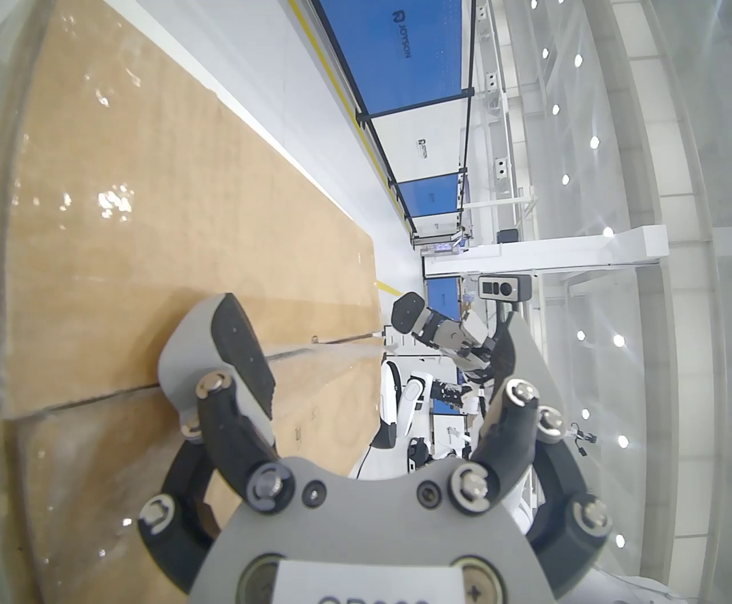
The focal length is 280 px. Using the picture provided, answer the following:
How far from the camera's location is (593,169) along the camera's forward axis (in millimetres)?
4832

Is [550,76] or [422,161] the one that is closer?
[422,161]

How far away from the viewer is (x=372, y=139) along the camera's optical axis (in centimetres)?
316.3

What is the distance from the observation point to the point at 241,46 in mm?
1216

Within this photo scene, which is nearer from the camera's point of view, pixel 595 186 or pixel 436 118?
pixel 436 118

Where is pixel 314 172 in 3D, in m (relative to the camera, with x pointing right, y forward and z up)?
(-0.413, 1.897, 0.910)

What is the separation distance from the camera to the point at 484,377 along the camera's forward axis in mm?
357

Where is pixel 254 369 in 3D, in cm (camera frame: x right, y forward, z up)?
(-4.2, 9.5, -2.4)

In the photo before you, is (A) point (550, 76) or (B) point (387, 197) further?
(A) point (550, 76)

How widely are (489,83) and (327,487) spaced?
7072 millimetres

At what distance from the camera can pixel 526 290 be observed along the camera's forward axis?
1.130 feet

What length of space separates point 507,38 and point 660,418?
25.711ft

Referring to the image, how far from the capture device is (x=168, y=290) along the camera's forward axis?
0.300 feet

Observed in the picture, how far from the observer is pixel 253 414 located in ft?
0.25

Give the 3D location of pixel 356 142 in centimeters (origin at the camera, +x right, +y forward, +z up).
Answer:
(-17.1, 276.1, 163.1)

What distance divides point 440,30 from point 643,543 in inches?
288.16

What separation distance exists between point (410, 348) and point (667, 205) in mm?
4205

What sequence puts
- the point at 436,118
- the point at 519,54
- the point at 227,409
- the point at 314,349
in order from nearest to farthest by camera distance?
the point at 227,409 → the point at 314,349 → the point at 436,118 → the point at 519,54

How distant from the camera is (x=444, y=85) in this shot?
7.851ft

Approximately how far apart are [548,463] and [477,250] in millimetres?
7401

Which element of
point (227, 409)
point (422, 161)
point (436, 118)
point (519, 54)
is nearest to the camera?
point (227, 409)

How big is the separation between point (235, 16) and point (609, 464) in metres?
7.34

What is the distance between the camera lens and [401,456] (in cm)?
412.3
